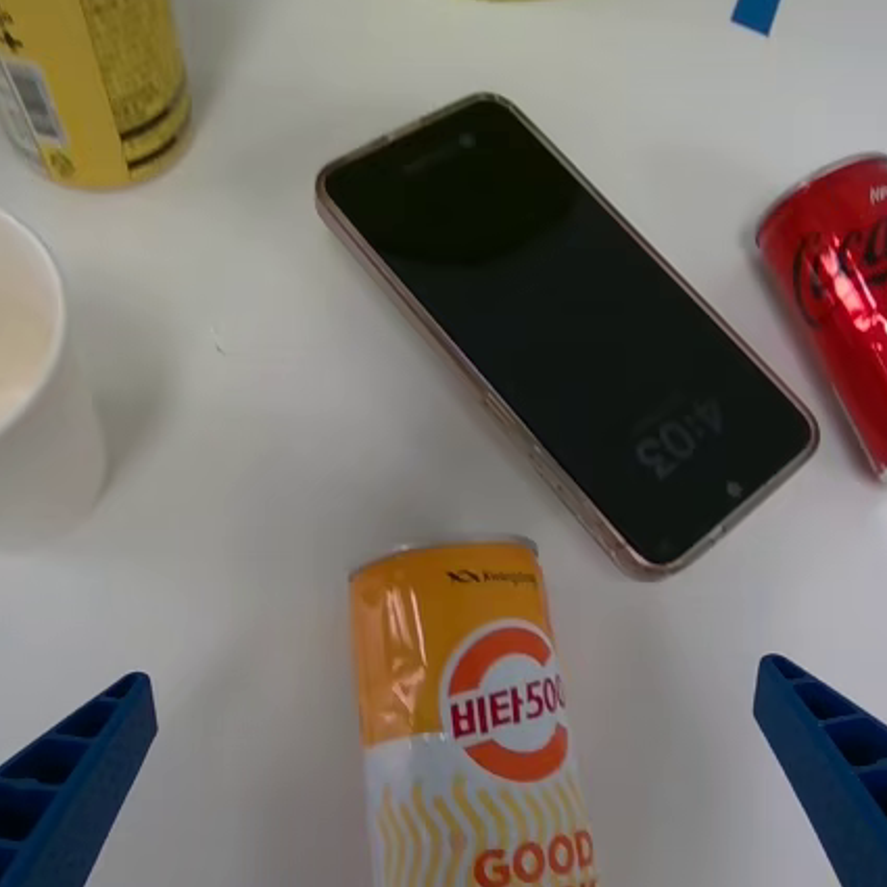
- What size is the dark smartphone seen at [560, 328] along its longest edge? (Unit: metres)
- 0.161 metres
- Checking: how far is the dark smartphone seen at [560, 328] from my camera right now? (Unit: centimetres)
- 24.4 centimetres
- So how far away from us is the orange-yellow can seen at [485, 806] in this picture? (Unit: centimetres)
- 17.6 centimetres
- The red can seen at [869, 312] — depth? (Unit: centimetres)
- 26.3 centimetres
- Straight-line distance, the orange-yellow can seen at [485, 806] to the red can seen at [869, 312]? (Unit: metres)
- 0.196 metres
